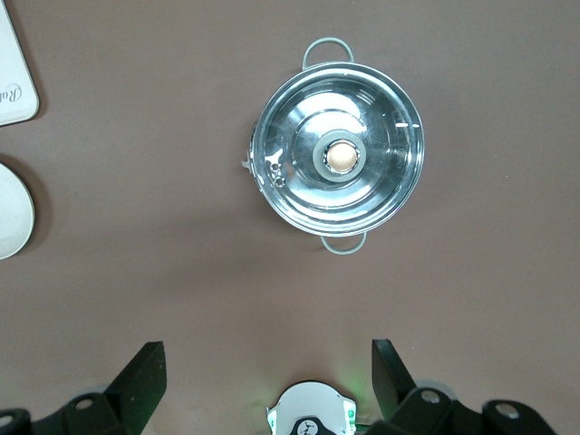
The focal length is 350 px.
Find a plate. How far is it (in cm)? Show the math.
Location: (12, 213)
Endpoints: (17, 176), (17, 252)
Size in the image = 252 - 176 = 76 px
Physical size ~ 14.4 cm
Distance from the camera = focal length * physical size / size in the image = 350 * 14.4 / 76 = 66.3 cm
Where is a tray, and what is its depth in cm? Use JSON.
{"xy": [14, 81], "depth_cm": 60.0}
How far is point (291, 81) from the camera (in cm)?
45.9
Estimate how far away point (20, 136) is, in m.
0.63
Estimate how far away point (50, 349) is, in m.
0.73
